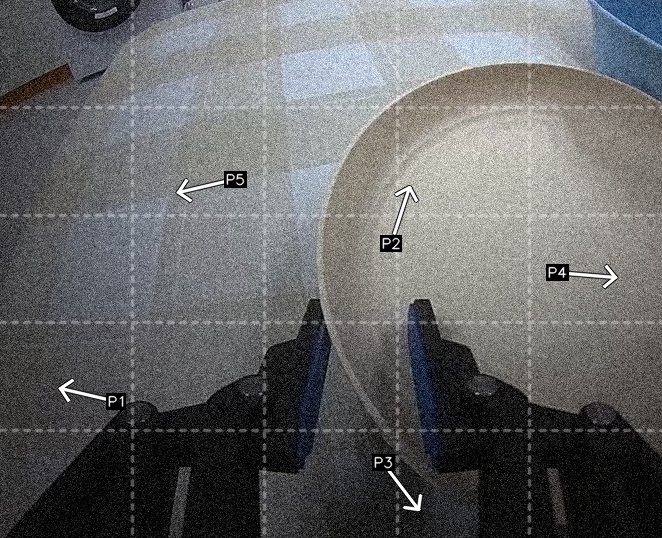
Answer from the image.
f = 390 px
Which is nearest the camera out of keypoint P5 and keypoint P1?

Going with keypoint P1.

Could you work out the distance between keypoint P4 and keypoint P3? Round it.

~0.15 m

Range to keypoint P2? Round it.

I'd say 0.19 m.

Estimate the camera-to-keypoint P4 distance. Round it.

The camera is 0.17 m from keypoint P4.

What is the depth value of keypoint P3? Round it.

Approximately 0.14 m.

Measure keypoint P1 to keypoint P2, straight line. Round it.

0.23 m

